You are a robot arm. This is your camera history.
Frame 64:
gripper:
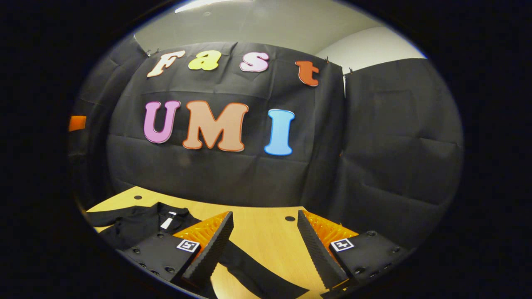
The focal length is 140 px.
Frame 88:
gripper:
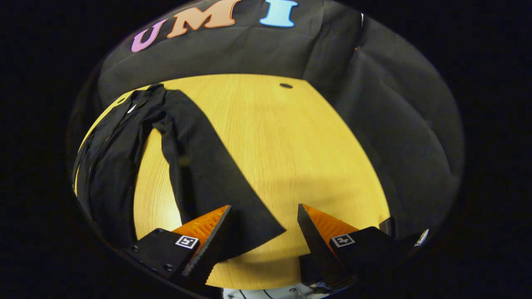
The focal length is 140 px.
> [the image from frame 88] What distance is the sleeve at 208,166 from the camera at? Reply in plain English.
The distance from the camera to the sleeve at 208,166 comes out to 20.4 cm.
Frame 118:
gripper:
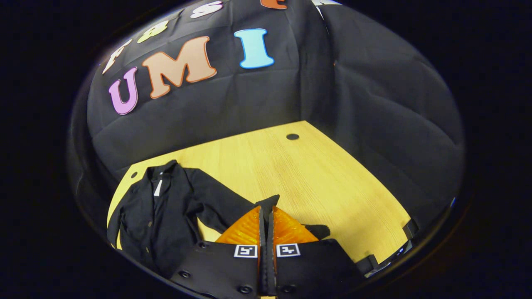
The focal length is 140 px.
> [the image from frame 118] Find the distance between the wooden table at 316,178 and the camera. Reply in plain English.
The wooden table at 316,178 appears at a camera distance of 35.6 cm.
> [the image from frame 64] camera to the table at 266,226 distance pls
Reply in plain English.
In camera coordinates, the table at 266,226 has a depth of 55.3 cm.
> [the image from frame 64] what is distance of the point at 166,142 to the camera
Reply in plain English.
The camera is separated from the point at 166,142 by 66.1 cm.
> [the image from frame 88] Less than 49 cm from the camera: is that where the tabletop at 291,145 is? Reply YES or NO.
YES
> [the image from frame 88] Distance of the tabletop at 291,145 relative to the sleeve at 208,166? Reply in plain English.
The 3D distance between the sleeve at 208,166 and the tabletop at 291,145 comes to 16.0 cm.
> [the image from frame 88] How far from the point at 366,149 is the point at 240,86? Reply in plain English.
Taking depth into account, the point at 240,86 and the point at 366,149 are 74.5 cm apart.
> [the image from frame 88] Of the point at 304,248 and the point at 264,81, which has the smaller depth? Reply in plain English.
Looking at the point at 304,248 and the point at 264,81, the camera sits closer to the point at 304,248.
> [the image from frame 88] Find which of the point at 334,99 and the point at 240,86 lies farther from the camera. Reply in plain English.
Given the point at 334,99 and the point at 240,86, the farther one from the lens is the point at 334,99.
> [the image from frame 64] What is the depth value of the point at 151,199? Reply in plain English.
The z-distance from the camera to the point at 151,199 is 55.8 cm.
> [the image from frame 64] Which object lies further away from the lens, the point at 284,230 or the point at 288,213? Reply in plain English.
For the point at 284,230 versus the point at 288,213, the deeper object is the point at 288,213.
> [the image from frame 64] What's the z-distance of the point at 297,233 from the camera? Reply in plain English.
From where the picture was taken, the point at 297,233 is about 50.7 cm away.
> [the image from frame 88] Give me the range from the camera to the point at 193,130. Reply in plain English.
The range from the camera to the point at 193,130 is 24.2 cm.
